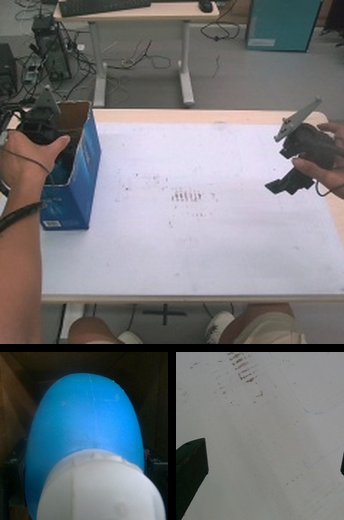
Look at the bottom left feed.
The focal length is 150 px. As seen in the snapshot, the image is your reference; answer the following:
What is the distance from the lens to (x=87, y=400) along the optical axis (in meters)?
0.073

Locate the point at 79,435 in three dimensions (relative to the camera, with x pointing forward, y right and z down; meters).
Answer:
(0.068, -0.002, 0.000)

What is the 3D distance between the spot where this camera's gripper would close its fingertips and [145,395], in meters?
0.060

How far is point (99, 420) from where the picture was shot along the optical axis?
7.1cm

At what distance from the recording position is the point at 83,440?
68 millimetres

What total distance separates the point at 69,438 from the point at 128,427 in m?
0.030

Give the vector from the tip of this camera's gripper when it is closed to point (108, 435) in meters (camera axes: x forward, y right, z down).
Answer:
(-0.041, 0.016, -0.007)

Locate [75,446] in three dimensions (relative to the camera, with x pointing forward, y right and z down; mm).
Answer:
(67, -4, 4)

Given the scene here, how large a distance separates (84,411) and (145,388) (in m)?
0.065

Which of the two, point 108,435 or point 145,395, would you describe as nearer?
point 108,435

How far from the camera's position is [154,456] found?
0.274ft

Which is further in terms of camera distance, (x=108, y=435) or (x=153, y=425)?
(x=153, y=425)

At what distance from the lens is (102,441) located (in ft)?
0.230

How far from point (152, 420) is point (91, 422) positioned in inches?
2.23

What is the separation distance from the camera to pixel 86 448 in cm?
6.8

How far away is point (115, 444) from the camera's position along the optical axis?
2.83 inches

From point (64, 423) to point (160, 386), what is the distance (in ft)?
0.218

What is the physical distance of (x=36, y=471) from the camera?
0.071m

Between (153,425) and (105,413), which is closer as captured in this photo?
(105,413)

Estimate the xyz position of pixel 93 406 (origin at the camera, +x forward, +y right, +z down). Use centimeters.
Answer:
(7.3, 0.4, -1.4)

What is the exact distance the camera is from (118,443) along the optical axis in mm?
73
